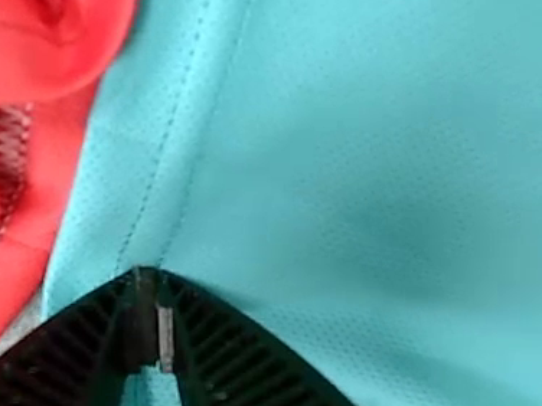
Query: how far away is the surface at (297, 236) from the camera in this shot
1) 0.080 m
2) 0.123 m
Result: 2
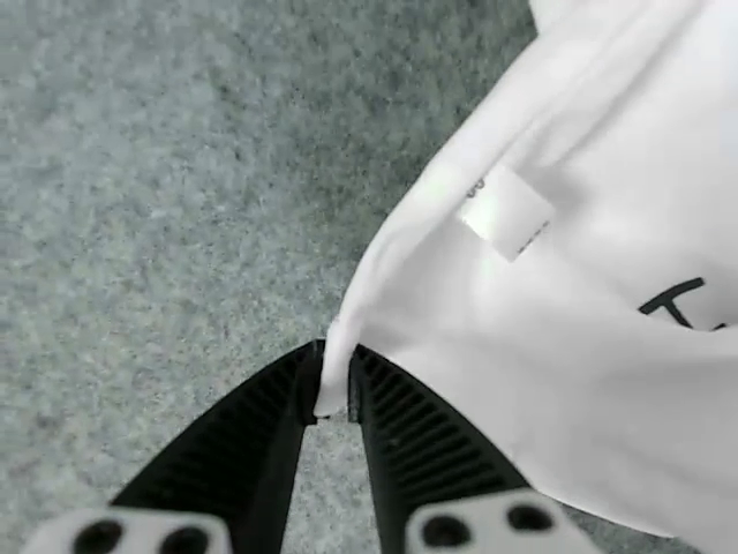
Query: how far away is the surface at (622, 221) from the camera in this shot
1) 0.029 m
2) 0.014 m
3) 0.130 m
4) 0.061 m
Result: 3
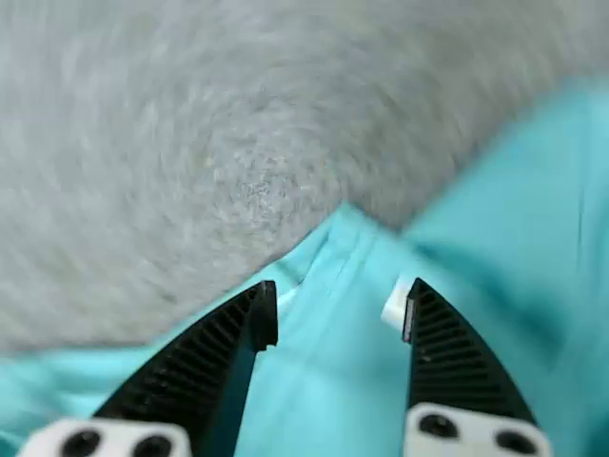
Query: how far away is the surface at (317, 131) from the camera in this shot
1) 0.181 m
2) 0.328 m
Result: 1
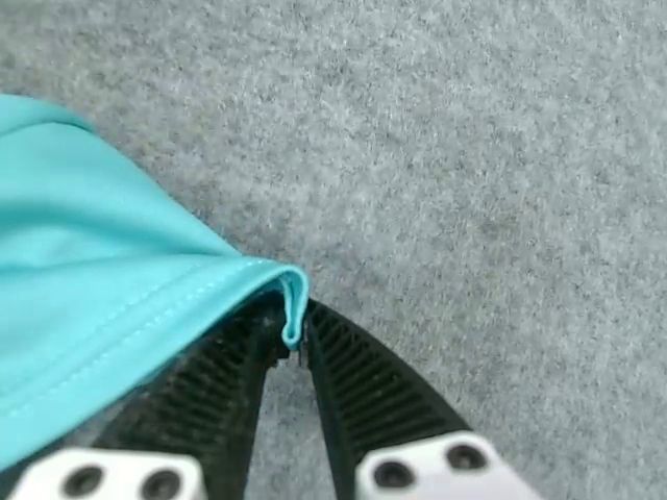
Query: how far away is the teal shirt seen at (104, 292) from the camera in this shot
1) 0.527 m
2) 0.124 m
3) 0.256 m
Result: 2
